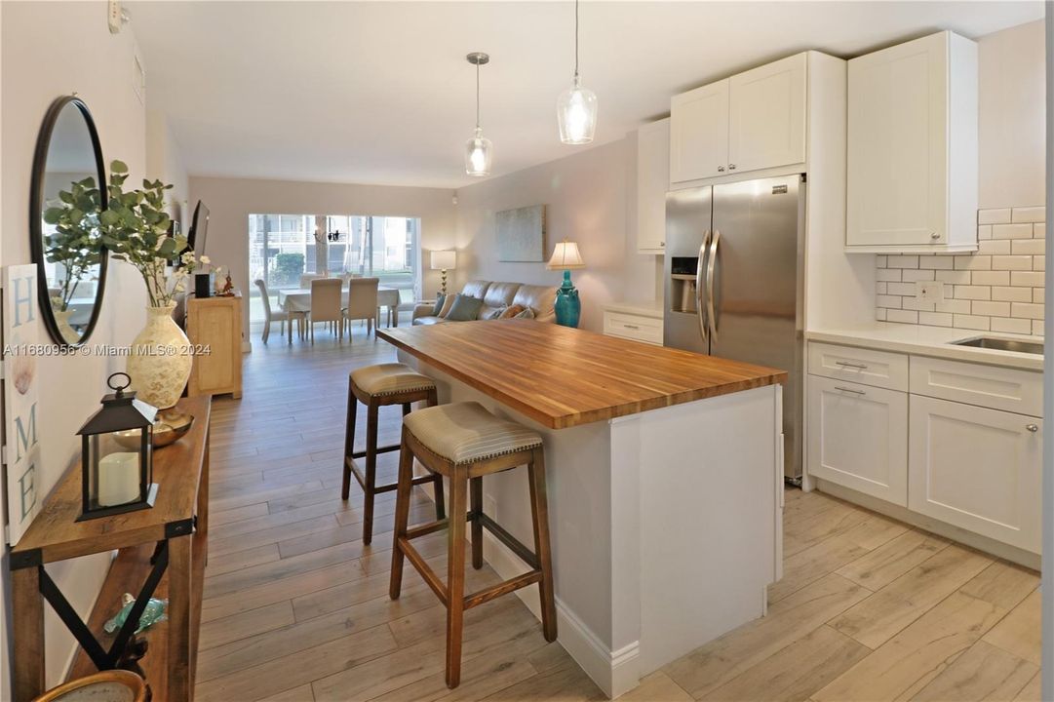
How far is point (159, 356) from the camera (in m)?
1.950
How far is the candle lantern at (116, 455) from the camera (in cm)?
136.4
